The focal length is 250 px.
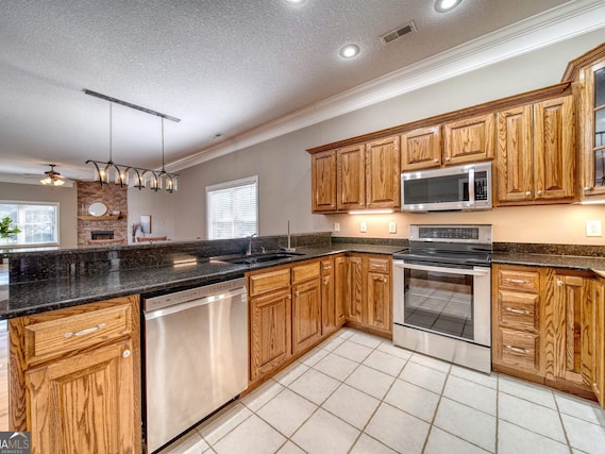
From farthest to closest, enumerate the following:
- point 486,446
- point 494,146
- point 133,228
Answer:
1. point 133,228
2. point 494,146
3. point 486,446

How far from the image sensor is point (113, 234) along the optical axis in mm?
9153

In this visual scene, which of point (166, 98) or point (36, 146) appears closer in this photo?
point (166, 98)

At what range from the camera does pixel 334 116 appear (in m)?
3.55

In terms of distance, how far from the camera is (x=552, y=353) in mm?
1796

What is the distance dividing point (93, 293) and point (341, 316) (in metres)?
2.27

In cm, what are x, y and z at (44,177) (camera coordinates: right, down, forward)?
(-802, -155, 785)

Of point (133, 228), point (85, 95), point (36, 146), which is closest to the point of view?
point (85, 95)

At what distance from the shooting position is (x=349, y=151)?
3033 mm

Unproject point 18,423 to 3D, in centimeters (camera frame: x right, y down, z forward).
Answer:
(-114, 79, 101)

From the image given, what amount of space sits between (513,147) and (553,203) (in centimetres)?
54

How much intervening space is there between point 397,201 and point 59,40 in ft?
11.3

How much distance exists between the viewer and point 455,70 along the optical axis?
8.54 feet

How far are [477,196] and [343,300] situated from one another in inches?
65.5

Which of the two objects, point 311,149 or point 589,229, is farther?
point 311,149

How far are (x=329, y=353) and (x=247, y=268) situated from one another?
4.15ft

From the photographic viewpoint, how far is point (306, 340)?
2.33m

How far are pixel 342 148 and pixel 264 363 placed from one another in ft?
8.05

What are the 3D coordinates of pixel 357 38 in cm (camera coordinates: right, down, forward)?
(50, -169, 225)

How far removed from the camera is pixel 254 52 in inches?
94.9

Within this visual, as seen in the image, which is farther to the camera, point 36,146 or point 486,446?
point 36,146

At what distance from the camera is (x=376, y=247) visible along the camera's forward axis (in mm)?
2976

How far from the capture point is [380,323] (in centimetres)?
261
